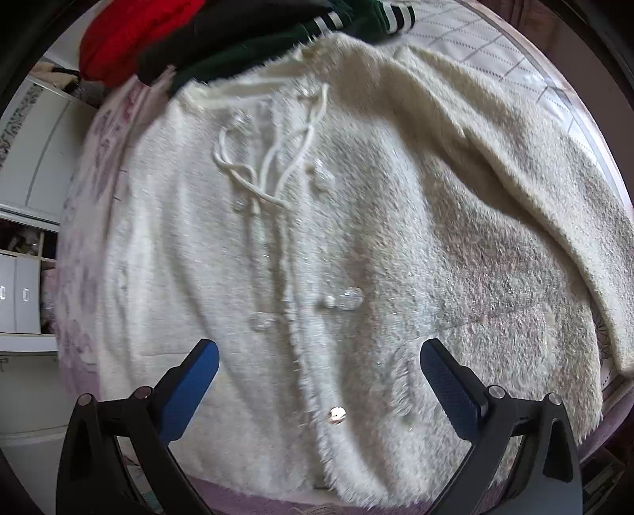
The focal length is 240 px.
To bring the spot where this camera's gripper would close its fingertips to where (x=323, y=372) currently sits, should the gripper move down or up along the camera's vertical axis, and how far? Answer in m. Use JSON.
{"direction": "down", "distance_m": 0.049}

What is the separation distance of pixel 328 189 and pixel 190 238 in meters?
0.161

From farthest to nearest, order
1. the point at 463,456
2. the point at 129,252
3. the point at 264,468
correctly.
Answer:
the point at 129,252, the point at 264,468, the point at 463,456

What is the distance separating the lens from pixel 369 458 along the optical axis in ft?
0.545

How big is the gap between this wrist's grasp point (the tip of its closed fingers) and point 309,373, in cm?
8.0

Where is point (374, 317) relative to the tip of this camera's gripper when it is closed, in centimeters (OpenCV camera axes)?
(4.4, 0.1, 5.4)

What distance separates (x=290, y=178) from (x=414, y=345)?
0.601 feet

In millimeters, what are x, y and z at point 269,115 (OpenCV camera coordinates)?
(-55, -177, 230)

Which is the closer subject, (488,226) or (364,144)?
(488,226)

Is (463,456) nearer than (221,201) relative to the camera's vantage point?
Yes

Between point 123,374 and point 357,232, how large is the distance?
407mm

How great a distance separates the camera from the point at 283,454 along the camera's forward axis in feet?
0.621

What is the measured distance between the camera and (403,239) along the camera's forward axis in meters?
0.185

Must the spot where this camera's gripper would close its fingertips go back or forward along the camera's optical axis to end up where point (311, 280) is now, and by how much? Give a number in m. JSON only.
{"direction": "forward", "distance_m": 0.073}

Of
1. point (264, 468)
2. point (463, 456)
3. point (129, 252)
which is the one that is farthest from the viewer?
point (129, 252)

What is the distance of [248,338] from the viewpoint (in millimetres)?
212

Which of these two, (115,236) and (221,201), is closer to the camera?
(221,201)

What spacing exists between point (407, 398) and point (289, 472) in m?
0.147

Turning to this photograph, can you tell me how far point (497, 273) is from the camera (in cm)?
15.6

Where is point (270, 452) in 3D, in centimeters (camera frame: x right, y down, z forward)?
(-4.8, 18.3, 19.3)

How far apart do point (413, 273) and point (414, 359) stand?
0.068m

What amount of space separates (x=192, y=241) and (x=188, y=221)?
0.027 metres

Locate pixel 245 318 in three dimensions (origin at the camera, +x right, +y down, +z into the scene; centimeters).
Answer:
(-6.8, 4.4, 21.5)

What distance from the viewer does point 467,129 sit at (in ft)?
0.534

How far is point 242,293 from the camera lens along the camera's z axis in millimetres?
219

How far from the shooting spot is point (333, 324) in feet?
0.638

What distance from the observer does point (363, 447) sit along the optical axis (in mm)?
170
